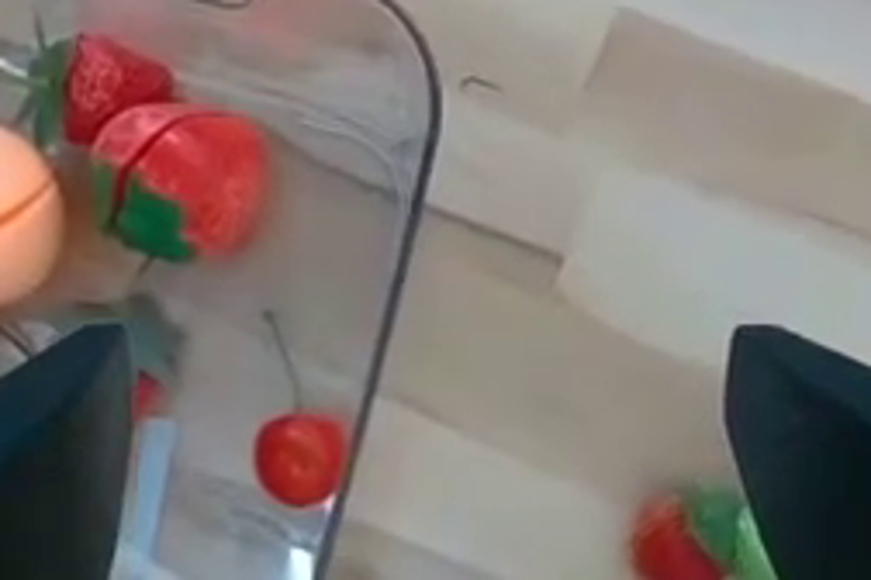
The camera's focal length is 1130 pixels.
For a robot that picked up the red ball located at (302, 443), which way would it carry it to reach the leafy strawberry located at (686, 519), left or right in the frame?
Right.

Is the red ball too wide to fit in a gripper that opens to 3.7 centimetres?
Nope.

